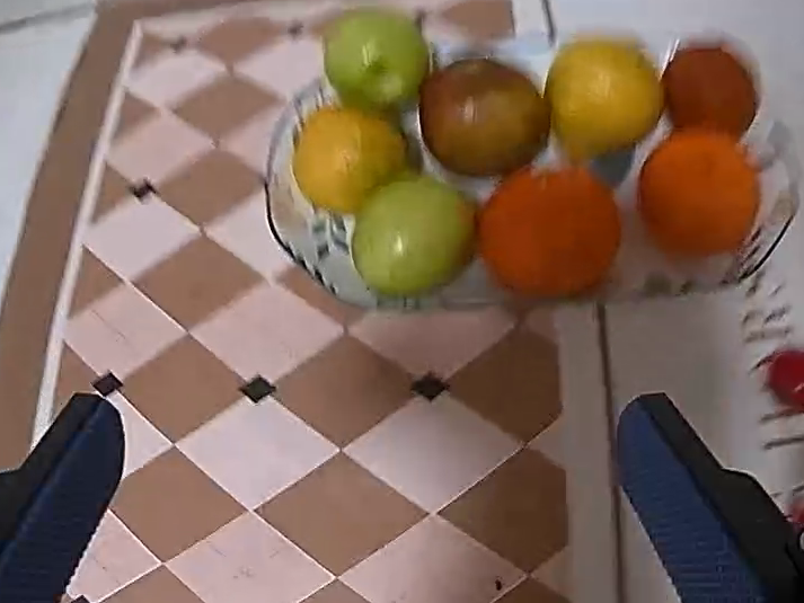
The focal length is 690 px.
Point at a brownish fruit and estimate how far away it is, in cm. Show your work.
Pixel: (482, 108)
Endpoints: (420, 117), (549, 117)
Apparent size = 549 - 420 = 129 px
Physical size ≈ 6.4 cm
Distance from the camera = focal length * physical size / apparent size = 690 * 6.4 / 129 = 34.2 cm
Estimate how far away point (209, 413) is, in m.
0.32
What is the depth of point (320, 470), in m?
0.30
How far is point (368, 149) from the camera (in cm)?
32.1
